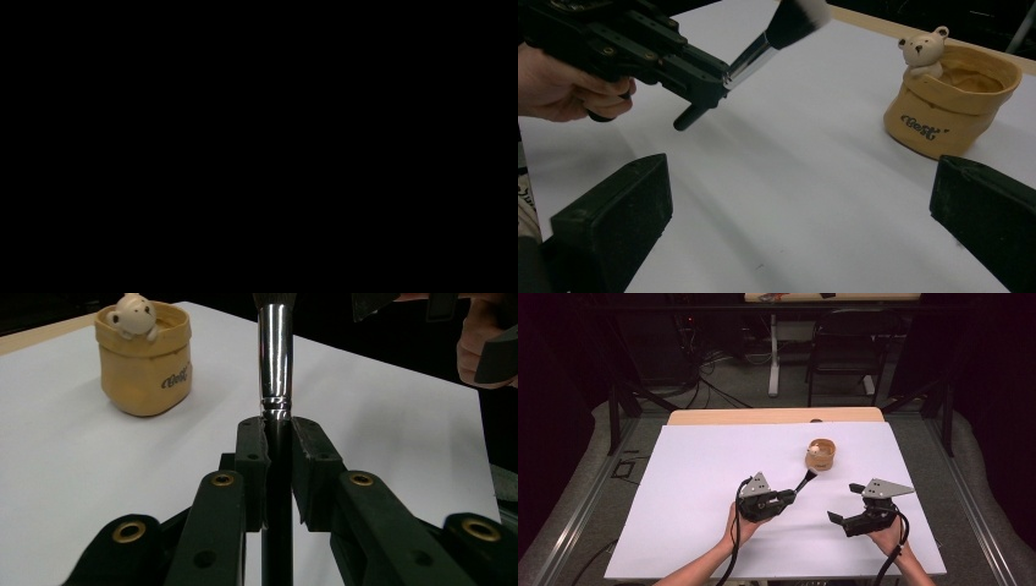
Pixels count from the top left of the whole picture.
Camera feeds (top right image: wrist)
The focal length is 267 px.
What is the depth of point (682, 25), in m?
0.524
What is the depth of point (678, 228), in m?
0.214
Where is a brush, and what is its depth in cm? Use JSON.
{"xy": [772, 36], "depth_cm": 13.6}
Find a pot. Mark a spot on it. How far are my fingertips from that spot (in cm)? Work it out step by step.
Where the fingertips would meet: pixel (797, 161), depth ≈ 11.2 cm
Pot: pixel (946, 102), depth ≈ 20.1 cm
Forward = object depth − fingertip depth = 20.1 − 11.2 = 8.9 cm
Right of the fingertips ≈ 12.0 cm
Down from the fingertips ≈ -4.0 cm
Distance = √(forward² + right² + down²) = √(8.9² + 12.0² + (-4.0)²) = 15.5 cm
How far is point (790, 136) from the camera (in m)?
0.280
